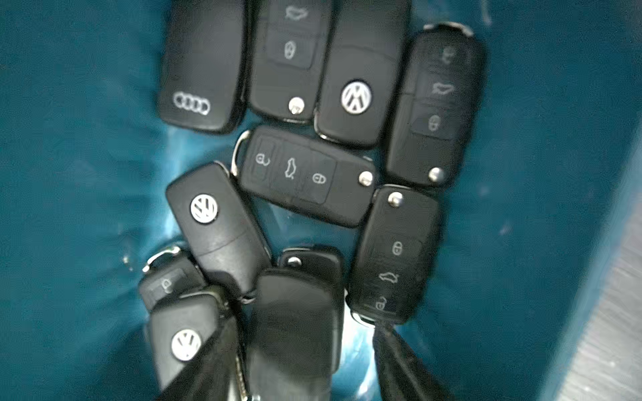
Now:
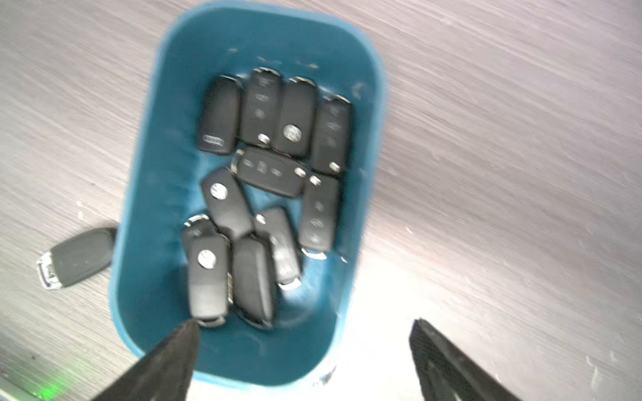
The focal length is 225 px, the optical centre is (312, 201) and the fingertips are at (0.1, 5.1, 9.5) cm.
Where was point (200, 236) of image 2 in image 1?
[172, 298]
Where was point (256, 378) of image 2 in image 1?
out of view
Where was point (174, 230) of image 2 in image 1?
[125, 274]
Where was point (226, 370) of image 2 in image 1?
out of view
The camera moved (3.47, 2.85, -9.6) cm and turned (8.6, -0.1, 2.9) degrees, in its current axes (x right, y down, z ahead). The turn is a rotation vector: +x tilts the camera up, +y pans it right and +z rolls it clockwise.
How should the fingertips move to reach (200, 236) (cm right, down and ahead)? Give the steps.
Match in image 1: (172, 298)
Lens distortion: small
Without the rotation = (172, 298) rotated by (-8.6, 0.1, -2.9) degrees = (167, 349)
Disparity in y = 349 − 236 = 113 px
Pixels from centre = 349 − 201 = 148 px
Depth = (focal length × move down − pixels from centre × move ahead) / disparity = (225 × 2.85 − 148 × (-9.6)) / 113 = (641.25 − (-1420.8)) / 113 = 2062.05 / 113 = 18.2 cm
Right of the camera ≈ -9.1 cm
Down from the camera ≈ 2.6 cm
From the fingertips = (right, down, depth) − fingertips = (-9.1, 2.6, 18.2) − (0.1, 5.1, 9.5) = (-9.2, -2.5, 8.7) cm
Between the fingers? no
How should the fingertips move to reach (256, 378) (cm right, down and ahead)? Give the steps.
Match in image 1: out of view, so can't triangulate
Depth by eye ≈ 15.3 cm
Right of the camera ≈ -3.8 cm
Down from the camera ≈ 11.2 cm
From the fingertips = (right, down, depth) − fingertips = (-3.8, 11.2, 15.3) − (0.1, 5.1, 9.5) = (-3.9, 6.1, 5.8) cm
Between the fingers? no
